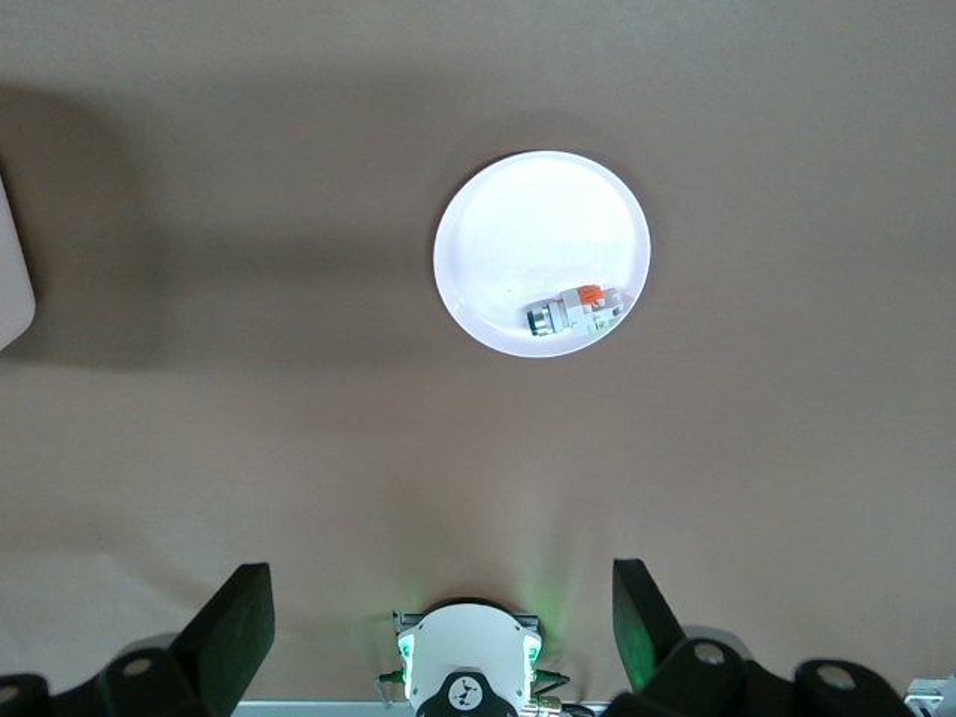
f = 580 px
<question>Before I do anything, I need to know how wide the plate at pixel column 542, row 224 is. No need to be exact.</question>
<answer>My estimate is 7 in.</answer>
